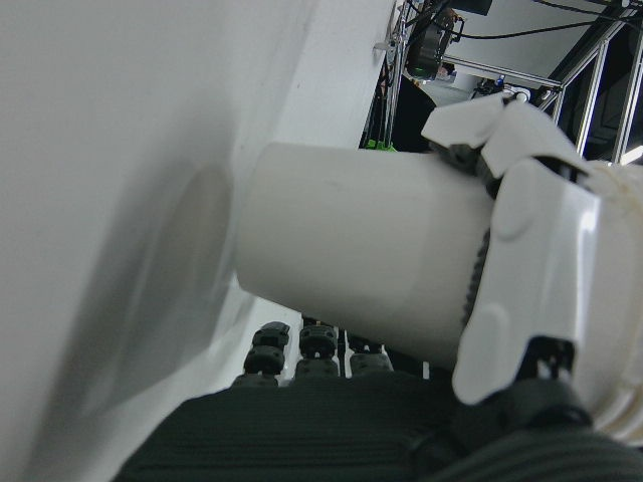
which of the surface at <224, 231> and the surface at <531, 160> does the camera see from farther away That's the surface at <224, 231>.
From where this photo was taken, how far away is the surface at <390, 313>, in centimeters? Its depth is about 12.1 cm.
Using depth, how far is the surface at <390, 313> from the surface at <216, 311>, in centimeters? 11.1 cm or so.
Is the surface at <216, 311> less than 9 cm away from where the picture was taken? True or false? false
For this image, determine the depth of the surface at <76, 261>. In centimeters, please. Looks like 10.1 cm.
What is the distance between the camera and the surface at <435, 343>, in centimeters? 12.0 cm from the camera.
